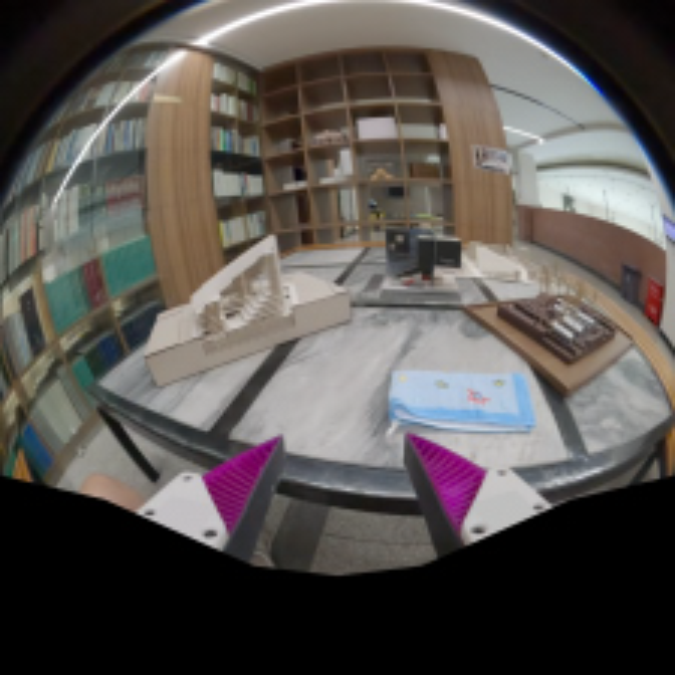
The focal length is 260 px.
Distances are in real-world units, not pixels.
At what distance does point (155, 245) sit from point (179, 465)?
1436 mm

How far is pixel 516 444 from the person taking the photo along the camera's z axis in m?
0.300

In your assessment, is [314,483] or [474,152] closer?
[314,483]

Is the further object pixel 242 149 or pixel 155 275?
pixel 242 149

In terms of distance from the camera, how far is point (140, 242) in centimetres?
130.7

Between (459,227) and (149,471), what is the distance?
319.6 cm

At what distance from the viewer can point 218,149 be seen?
182.7cm

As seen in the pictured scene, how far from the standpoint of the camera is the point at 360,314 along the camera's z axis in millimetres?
765

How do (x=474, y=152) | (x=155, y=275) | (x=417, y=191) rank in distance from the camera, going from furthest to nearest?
(x=417, y=191)
(x=474, y=152)
(x=155, y=275)

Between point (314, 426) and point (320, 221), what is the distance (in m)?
3.215

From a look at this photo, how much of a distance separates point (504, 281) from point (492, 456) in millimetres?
943

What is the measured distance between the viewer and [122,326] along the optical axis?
1212 mm

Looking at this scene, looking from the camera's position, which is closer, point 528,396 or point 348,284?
point 528,396

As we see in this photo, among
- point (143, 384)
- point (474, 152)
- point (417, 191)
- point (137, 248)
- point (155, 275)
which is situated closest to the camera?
point (143, 384)

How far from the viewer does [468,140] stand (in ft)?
6.434

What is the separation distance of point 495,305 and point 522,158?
298.02 inches

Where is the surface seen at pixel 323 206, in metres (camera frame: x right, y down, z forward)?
(-0.183, -1.700, 3.142)

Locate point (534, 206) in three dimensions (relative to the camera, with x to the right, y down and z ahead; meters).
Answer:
(5.164, -3.424, 4.728)

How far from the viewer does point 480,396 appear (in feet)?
1.264

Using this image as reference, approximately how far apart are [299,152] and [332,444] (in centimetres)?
323.0

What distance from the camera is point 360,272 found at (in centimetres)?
120.9

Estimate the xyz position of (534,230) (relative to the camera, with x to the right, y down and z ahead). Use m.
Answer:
(5.280, -2.854, 5.103)

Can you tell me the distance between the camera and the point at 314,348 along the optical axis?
620 millimetres
